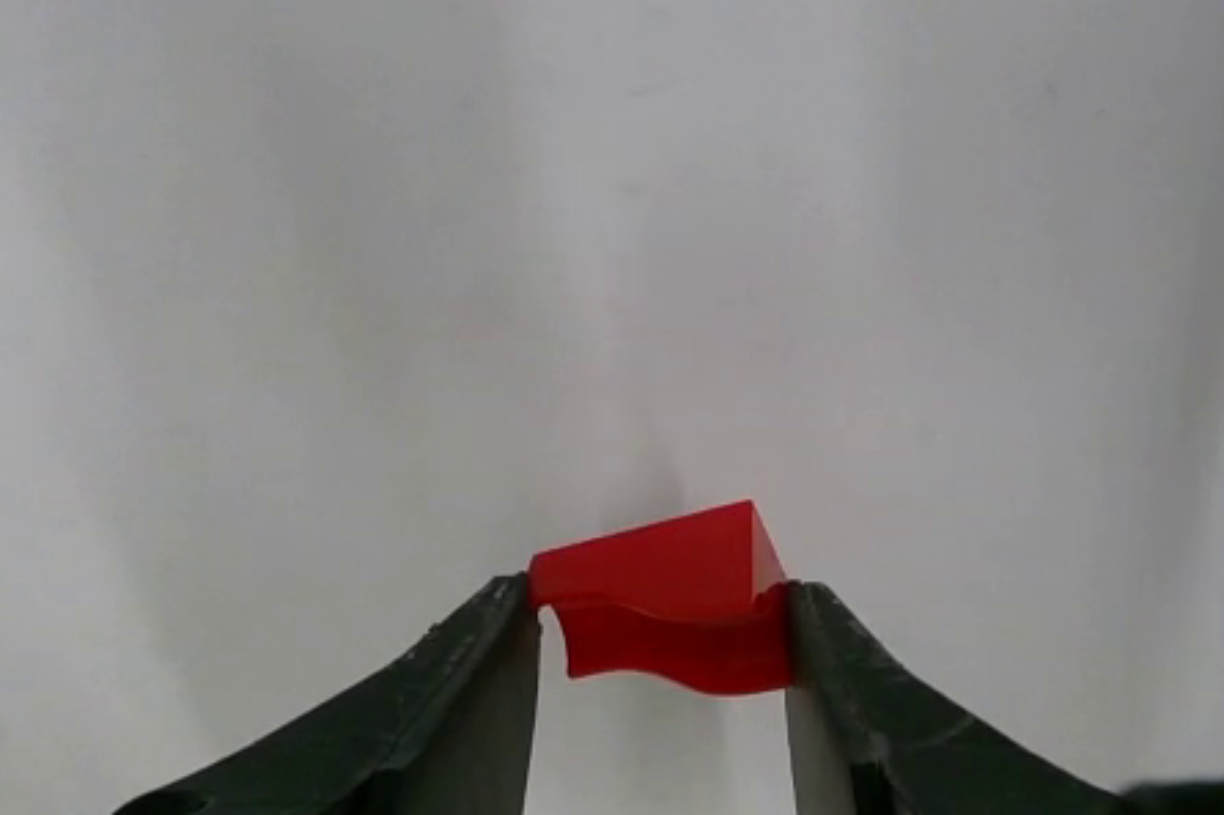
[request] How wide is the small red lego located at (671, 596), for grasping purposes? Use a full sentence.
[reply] The small red lego located at (671, 596) is approximately 3.0 cm in width.
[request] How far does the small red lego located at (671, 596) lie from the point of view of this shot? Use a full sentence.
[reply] The camera is separated from the small red lego located at (671, 596) by 14.0 cm.
